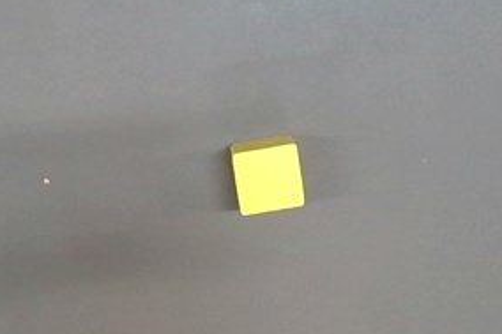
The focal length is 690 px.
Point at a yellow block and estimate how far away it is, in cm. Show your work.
Position in the image: (266, 163)
Opposite edges: (263, 140), (273, 210)
Span in pixels = √((273 − 263)² + (210 − 140)²) = 71 px
Actual span ≈ 5.4 cm
Distance from the camera = focal length × actual span / span in pixels = 690 × 5.4 / 71 = 52.5 cm
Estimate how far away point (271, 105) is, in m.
0.55
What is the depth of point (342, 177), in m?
0.56
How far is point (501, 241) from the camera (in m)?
0.57
